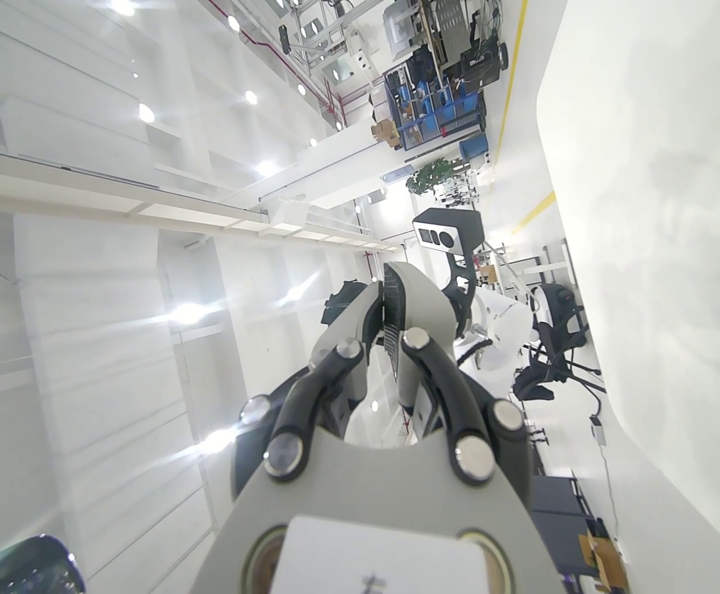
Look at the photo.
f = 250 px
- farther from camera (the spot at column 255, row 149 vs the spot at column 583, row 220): the spot at column 255, row 149
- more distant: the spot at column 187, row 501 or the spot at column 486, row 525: the spot at column 187, row 501
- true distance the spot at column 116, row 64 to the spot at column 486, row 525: 5.60 meters
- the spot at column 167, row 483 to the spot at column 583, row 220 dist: 5.31 meters
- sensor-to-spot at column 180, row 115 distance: 3.89 meters
